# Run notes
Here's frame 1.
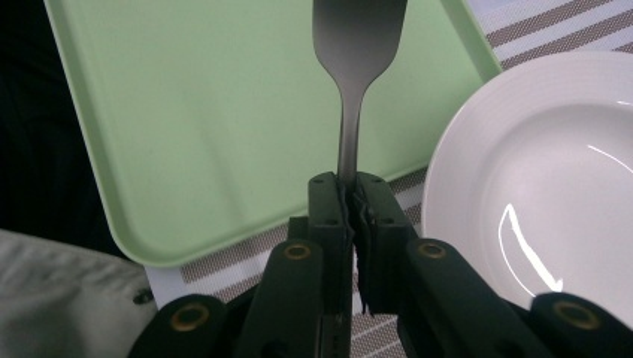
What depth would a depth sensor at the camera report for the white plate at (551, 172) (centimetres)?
20.9
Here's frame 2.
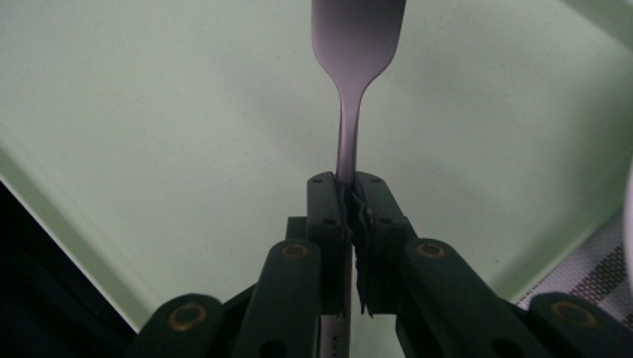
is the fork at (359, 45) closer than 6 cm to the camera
no
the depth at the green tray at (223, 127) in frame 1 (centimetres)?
22.0
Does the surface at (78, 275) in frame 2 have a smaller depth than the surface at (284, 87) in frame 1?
no
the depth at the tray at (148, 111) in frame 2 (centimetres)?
18.7
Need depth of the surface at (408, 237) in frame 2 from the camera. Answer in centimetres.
7.4
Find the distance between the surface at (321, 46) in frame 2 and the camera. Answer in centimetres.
8.9
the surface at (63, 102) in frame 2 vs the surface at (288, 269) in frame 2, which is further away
surface at (63, 102) in frame 2
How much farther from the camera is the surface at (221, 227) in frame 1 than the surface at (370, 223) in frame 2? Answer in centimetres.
13.2
